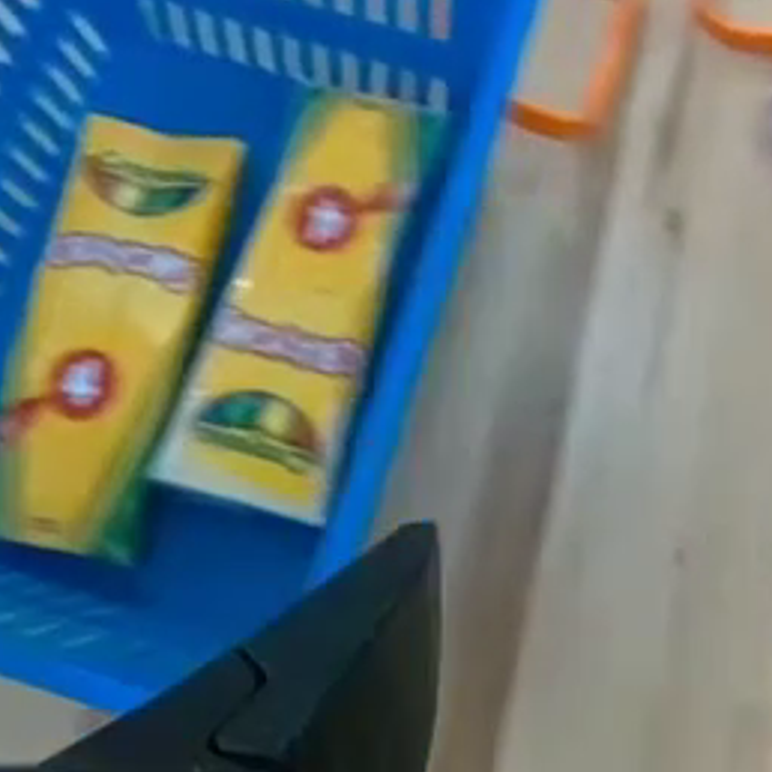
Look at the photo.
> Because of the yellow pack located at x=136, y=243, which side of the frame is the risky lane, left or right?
Left.
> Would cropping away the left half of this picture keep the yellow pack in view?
No.
